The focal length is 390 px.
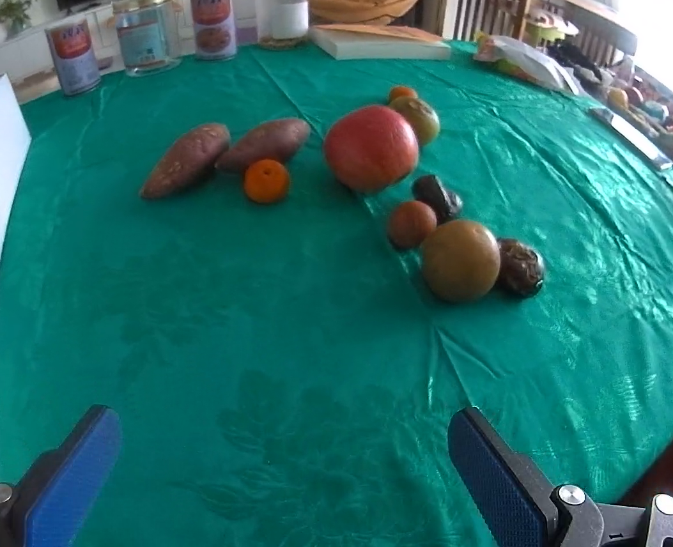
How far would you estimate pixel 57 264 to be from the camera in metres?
0.231

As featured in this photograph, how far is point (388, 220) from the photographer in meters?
0.257

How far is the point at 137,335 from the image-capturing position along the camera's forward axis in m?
0.201

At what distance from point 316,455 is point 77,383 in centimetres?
13.6

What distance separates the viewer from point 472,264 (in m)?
0.212

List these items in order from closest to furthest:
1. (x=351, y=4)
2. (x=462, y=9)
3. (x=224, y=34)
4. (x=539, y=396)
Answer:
(x=539, y=396) < (x=224, y=34) < (x=351, y=4) < (x=462, y=9)

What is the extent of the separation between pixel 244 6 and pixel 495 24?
65.88 inches

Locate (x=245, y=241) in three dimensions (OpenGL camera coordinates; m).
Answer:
(-0.060, 0.022, -0.257)

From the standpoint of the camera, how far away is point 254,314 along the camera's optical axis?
8.60 inches

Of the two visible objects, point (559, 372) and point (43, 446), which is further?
point (559, 372)

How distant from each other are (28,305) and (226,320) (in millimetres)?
144

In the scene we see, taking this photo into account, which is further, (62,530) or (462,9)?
(462,9)

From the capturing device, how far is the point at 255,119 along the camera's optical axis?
375 millimetres

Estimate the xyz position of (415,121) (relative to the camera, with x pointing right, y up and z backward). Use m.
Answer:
(0.071, 0.132, -0.323)

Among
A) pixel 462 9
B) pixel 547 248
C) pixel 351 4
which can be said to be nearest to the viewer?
pixel 547 248

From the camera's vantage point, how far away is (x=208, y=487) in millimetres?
152

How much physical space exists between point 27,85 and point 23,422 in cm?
273.3

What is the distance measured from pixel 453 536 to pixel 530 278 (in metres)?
0.159

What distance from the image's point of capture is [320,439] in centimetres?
17.5

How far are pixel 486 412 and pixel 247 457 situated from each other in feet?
0.406

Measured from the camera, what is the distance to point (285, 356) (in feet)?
0.665

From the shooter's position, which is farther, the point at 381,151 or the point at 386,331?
the point at 381,151

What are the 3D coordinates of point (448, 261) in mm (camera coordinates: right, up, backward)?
(63, 7, -215)
